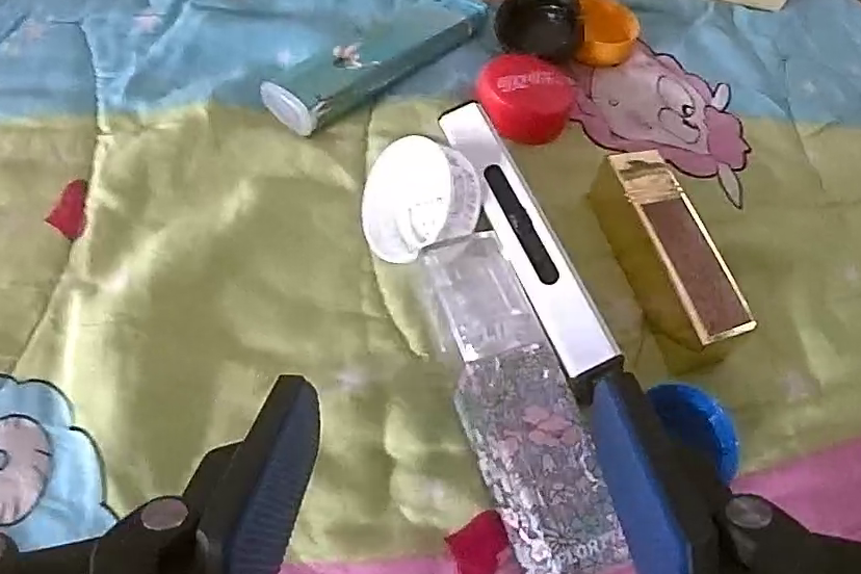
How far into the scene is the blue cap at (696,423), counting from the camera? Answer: I'd estimate 5.4 in.
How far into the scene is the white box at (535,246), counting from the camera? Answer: I'd estimate 5.5 in.
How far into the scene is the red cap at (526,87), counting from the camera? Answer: I'd estimate 7.4 in.
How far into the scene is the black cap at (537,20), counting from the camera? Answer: I'd estimate 8.1 in.
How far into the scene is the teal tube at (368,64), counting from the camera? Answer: I'd estimate 7.2 in.
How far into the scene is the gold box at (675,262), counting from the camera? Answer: I'd estimate 6.0 in.
